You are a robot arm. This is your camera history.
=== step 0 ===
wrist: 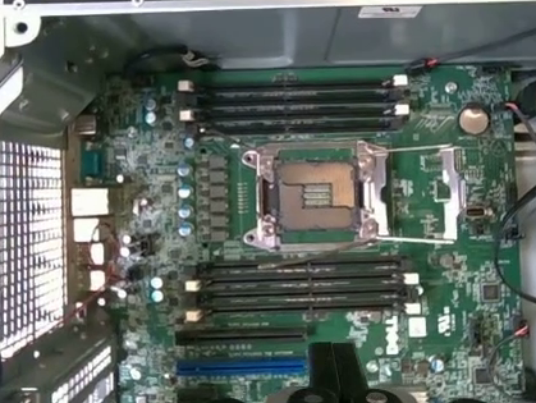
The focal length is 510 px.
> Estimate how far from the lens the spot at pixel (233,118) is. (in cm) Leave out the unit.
35.6
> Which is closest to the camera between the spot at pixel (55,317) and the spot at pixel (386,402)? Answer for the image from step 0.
spot at pixel (386,402)
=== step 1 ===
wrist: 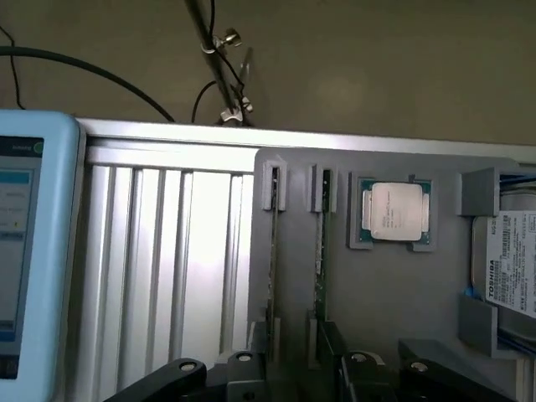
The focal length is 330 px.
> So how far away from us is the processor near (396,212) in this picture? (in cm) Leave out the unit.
24.0
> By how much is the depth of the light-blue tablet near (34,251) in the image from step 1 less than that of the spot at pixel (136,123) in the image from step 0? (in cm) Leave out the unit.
14.1
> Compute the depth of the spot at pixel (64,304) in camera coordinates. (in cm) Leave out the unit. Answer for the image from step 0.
32.9
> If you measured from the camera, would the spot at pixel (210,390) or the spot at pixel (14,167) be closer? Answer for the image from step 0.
spot at pixel (14,167)
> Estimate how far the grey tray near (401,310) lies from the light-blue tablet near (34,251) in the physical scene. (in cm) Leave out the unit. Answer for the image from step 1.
26.7
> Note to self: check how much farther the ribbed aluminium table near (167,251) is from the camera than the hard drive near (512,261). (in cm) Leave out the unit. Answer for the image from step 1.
5.7
